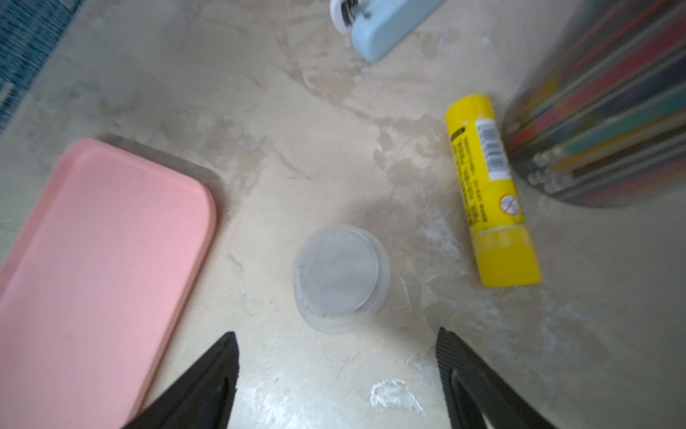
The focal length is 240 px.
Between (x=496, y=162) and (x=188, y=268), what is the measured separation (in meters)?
0.215

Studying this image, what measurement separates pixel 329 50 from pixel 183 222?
18.2cm

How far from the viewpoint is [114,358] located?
0.187m

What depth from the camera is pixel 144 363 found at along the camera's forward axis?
0.584ft

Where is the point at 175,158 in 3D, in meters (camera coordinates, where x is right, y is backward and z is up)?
(-0.153, -0.226, 0.047)

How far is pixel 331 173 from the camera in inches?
7.01

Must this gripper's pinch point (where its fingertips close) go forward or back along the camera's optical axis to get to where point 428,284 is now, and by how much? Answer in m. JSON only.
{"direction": "forward", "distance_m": 0.048}

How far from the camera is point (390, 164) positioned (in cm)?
16.7

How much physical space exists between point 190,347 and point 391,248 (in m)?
0.160

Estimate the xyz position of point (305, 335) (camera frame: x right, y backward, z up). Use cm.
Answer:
(-2.1, -15.6, -7.4)

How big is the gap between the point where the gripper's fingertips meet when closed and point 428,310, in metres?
0.068

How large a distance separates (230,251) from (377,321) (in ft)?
0.389

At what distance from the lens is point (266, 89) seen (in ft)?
0.706

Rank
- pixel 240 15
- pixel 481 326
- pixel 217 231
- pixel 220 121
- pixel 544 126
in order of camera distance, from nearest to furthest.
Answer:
pixel 544 126 → pixel 481 326 → pixel 217 231 → pixel 220 121 → pixel 240 15

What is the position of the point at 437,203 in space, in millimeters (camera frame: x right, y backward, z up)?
(62, -152, 5)

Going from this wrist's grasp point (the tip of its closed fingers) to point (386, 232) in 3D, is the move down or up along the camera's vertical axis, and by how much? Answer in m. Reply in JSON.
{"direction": "up", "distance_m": 0.038}

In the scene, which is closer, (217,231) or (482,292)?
(482,292)

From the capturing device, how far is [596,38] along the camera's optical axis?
0.264ft

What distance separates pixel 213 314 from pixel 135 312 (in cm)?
7.0

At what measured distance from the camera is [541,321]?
12.5 centimetres

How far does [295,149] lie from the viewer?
0.629ft

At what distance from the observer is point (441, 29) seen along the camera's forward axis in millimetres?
181

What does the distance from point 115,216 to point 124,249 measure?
3.5cm

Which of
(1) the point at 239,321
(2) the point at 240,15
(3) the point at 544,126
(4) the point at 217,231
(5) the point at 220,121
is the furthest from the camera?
(2) the point at 240,15

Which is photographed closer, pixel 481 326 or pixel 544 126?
pixel 544 126

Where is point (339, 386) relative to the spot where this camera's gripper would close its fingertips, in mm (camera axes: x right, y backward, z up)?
(0, -48, -46)
